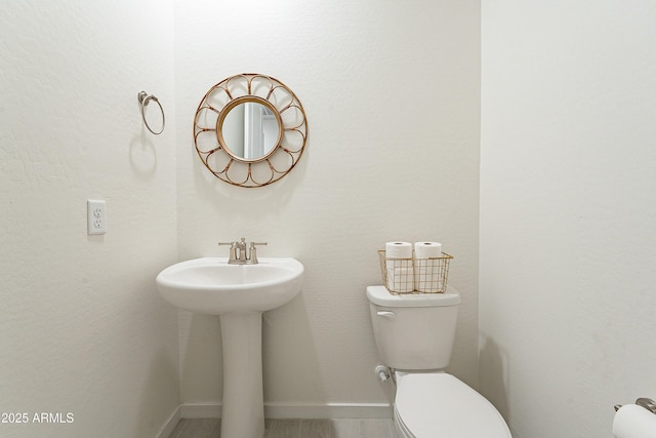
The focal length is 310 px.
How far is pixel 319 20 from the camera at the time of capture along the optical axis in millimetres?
1484

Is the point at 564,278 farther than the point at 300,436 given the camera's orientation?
No

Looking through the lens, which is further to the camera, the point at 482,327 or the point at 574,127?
the point at 482,327

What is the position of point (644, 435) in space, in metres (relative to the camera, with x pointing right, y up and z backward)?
(0.61, -0.42, -0.61)

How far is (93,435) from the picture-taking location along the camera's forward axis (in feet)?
3.19

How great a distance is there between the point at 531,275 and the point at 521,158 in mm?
433

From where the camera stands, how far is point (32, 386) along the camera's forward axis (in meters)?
0.78

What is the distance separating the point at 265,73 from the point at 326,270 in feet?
3.22

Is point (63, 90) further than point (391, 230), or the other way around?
point (391, 230)

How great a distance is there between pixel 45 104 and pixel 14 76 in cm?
9

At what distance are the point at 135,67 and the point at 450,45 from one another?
137 centimetres

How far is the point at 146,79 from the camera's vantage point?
1.29m

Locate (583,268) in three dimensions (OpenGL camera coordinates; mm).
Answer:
(731, -141, -899)

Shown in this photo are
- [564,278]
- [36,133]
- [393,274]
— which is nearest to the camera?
[36,133]

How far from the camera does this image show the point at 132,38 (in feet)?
3.95

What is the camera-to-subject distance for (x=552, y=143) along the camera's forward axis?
1.02 meters

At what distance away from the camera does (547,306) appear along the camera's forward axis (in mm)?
1044

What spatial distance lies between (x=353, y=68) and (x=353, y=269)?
0.95 metres

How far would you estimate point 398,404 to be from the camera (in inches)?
40.0

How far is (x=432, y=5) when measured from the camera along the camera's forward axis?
1.48 metres

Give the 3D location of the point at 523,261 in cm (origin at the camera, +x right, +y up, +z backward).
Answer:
(73, -16, -117)

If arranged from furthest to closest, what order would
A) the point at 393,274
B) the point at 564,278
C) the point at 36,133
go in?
the point at 393,274
the point at 564,278
the point at 36,133

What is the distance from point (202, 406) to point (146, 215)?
0.97 meters
